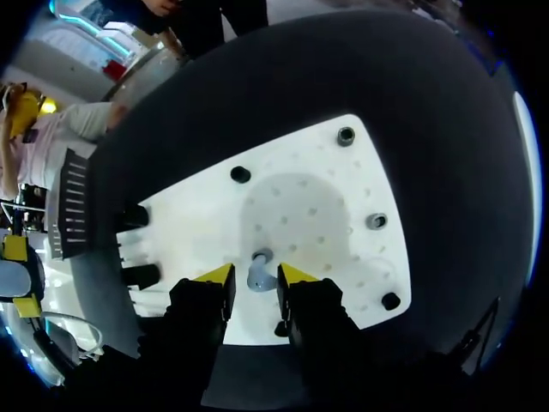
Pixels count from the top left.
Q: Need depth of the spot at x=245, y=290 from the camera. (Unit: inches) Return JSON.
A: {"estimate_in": 5.0}
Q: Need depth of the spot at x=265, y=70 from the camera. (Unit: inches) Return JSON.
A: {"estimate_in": 5.8}
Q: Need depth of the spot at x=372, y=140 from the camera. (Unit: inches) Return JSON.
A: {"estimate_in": 4.4}
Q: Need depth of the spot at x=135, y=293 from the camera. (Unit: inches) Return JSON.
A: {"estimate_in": 6.5}
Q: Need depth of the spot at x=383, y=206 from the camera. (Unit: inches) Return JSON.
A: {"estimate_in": 4.0}
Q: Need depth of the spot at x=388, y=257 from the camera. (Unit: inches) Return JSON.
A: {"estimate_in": 3.8}
